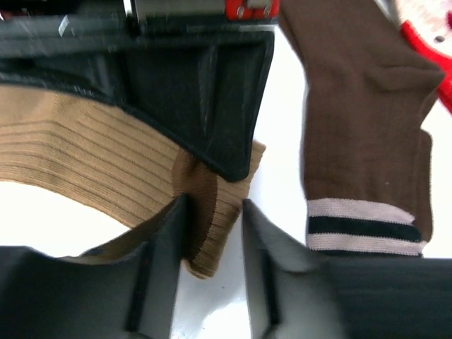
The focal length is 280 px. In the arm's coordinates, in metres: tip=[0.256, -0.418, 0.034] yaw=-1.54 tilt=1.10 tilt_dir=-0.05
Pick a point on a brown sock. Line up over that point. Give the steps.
Brown sock: pixel (372, 94)
Going straight down, the gripper lands at: (213, 204)
Gap right in the image ~ 0.108 m
Gap up in the image ~ 0.078 m
Image right, in the arm's axes = (cos(yaw), sin(yaw)) = (cos(-1.54), sin(-1.54)) = (0.031, -1.000)
Image up, in the arm's axes = (-sin(yaw), cos(yaw)) = (1.000, 0.031)
Move = gap right * image right + gap up * image up = 0.108 * (0.031, -1.000) + 0.078 * (1.000, 0.031) = (0.081, -0.106) m
New position = tip + move = (0.256, -0.418) + (0.081, -0.106) = (0.337, -0.524) m
Length of the move = sqrt(0.081**2 + (-0.106)**2) = 0.133 m
Lined up before moving (within 0.02 m)? 0.133 >= 0.02, so no
